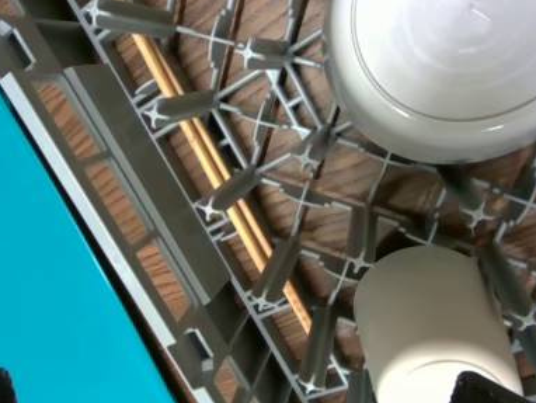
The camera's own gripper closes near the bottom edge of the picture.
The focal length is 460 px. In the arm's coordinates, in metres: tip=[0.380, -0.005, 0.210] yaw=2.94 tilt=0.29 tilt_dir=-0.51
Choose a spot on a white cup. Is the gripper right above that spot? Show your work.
White cup: at (432, 329)
Where the gripper would land: (325, 176)
Gap right in the image ≈ 0.056 m
Gap up in the image ≈ -0.036 m
Image right, in the arm's axes = (cos(yaw), sin(yaw)) = (cos(2.94), sin(2.94)) = (-0.980, 0.200)
Image up, in the arm's axes = (-sin(yaw), cos(yaw)) = (-0.200, -0.980)
Move = gap right × image right + gap up × image up = 0.056 × (-0.980, 0.200) + (-0.036) × (-0.200, -0.980) = (-0.048, 0.046) m
Goal = tip + move = (0.380, -0.005) + (-0.048, 0.046) = (0.332, 0.041) m
Length of the move = √((-0.048)² + 0.046²) = 0.066 m
Lined up (within 0.02 m)? 0.066 ≥ 0.02, so no
